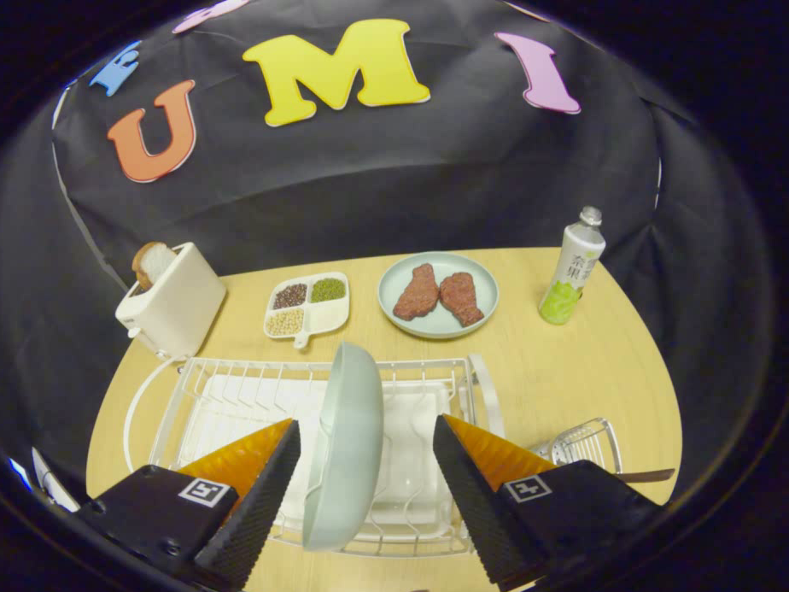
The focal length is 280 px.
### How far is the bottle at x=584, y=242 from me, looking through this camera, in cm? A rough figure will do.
The bottle at x=584, y=242 sits about 25 cm away.

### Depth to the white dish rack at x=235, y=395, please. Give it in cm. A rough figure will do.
It's about 36 cm away.

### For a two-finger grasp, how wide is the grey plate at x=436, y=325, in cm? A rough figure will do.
Maybe 21 cm.

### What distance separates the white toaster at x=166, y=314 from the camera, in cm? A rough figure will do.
Roughly 37 cm.

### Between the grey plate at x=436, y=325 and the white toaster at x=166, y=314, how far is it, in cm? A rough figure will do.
Around 44 cm, point to point.

